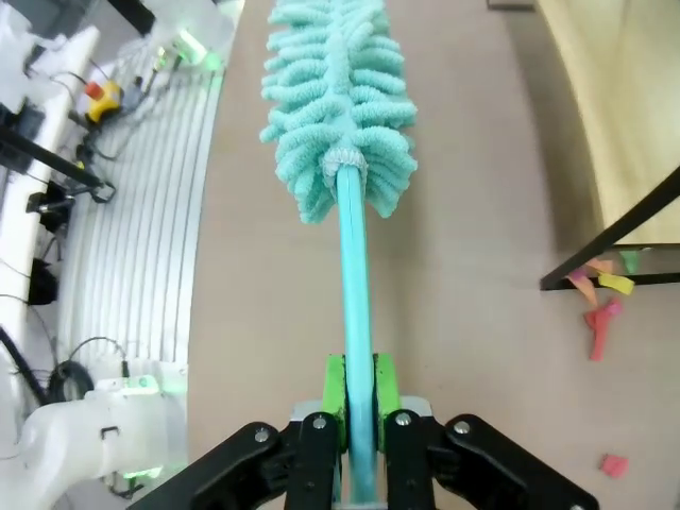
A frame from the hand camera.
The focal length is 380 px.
Looking through the camera, pixel <341, 77> is about 145 mm away.
Out of pixel <415, 193> and the duster near <340, 96>, the one further from the camera is pixel <415, 193>.
Along the camera's viewing axis, pixel <99, 34> is 763 mm out.
